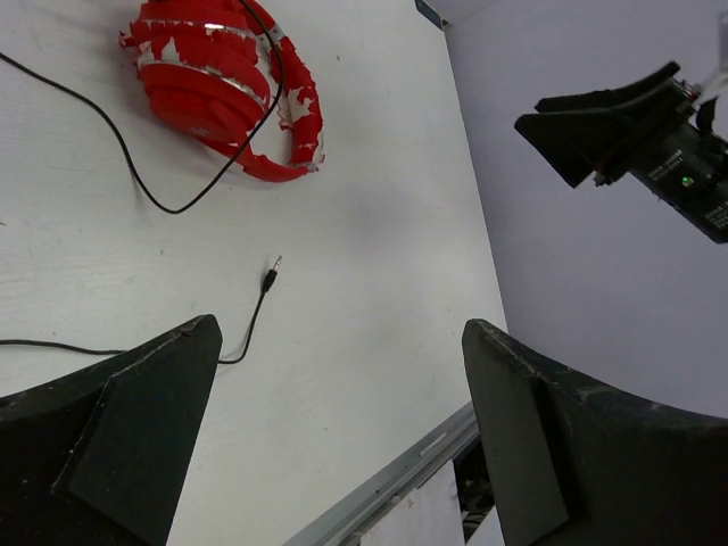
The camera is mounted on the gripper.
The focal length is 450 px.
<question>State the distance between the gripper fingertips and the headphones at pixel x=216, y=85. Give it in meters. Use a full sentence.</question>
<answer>The gap from the gripper tips to the headphones at pixel x=216, y=85 is around 0.222 m.</answer>
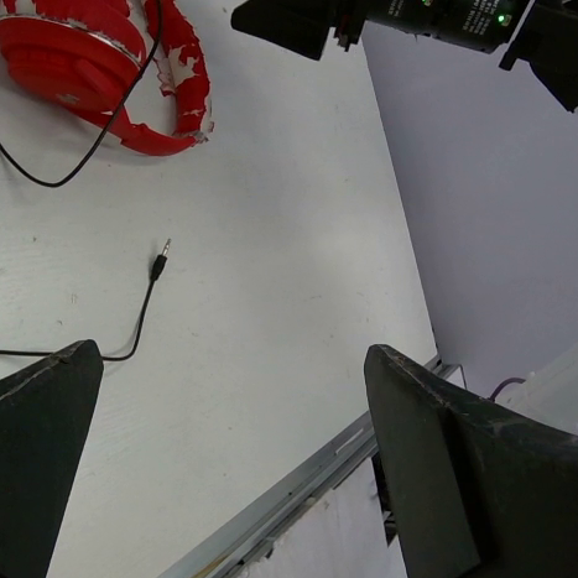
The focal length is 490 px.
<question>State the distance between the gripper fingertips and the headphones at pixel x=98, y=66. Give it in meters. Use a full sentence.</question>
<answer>The gap from the gripper tips to the headphones at pixel x=98, y=66 is around 0.224 m.</answer>
